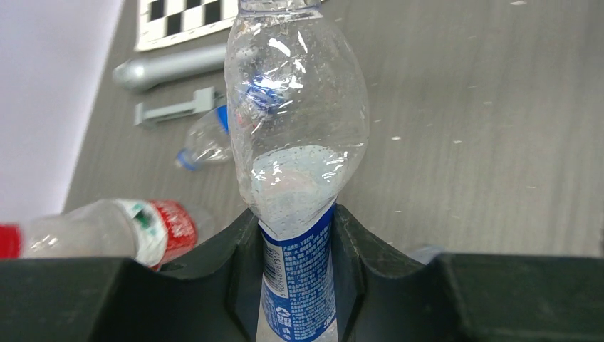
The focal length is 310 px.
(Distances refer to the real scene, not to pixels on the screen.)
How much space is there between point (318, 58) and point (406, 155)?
0.848 feet

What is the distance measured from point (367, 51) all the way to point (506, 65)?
14.7 cm

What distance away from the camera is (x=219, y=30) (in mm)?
455

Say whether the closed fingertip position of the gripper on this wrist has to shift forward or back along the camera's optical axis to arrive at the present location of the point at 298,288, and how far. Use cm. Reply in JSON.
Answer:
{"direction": "back", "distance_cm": 2.7}

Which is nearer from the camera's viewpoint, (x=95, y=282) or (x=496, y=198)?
(x=95, y=282)

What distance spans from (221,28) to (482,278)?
49.6cm

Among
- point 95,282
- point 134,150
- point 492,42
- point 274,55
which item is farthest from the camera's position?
point 134,150

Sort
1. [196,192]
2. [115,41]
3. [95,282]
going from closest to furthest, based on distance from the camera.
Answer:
[95,282]
[196,192]
[115,41]

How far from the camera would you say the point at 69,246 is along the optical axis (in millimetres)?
247

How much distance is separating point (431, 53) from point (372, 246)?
321 millimetres

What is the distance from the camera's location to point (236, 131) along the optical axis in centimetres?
10.4

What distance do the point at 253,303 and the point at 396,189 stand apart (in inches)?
10.06

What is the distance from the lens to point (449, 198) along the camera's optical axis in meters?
0.314

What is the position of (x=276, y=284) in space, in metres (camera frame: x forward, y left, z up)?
(0.123, 0.010, -0.045)

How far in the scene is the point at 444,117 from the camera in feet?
1.076

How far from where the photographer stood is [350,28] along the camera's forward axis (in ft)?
1.254

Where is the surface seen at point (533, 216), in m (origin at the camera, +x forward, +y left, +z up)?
(0.286, -0.218, -0.043)

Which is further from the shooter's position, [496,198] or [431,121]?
[431,121]

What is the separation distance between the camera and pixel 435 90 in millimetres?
335

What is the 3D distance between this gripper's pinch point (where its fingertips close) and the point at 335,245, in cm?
3.4

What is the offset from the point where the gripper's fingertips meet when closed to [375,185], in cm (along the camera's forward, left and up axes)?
(19.3, -8.4, 0.3)

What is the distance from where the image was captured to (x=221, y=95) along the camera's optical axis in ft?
1.385

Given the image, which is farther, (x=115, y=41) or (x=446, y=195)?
(x=115, y=41)

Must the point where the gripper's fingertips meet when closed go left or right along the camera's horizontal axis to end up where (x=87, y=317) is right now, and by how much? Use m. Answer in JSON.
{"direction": "left", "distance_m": 0.018}

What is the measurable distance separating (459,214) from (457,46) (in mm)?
182

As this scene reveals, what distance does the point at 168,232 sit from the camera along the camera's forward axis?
32.4 cm

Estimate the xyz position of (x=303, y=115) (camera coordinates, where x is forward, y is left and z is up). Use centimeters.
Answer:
(10.2, -0.1, 1.9)
